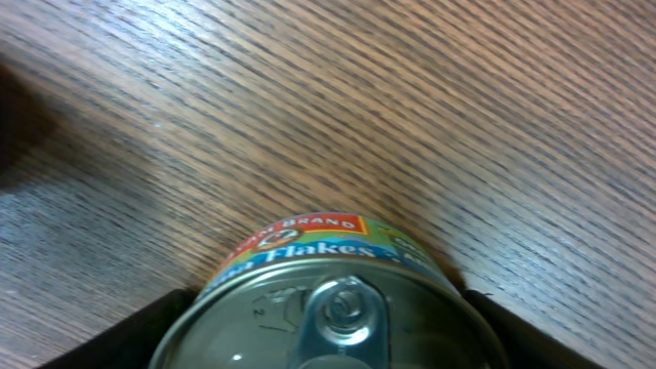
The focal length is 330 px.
* **the can distance (gripper tips):** 0.032 metres
